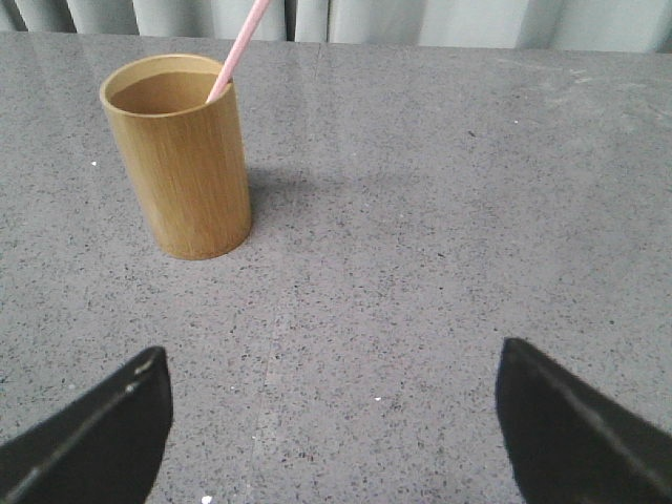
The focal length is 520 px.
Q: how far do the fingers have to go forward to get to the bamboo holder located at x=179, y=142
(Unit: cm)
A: 21.8 cm
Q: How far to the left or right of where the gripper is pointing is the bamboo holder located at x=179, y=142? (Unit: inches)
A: Left 3.9 in
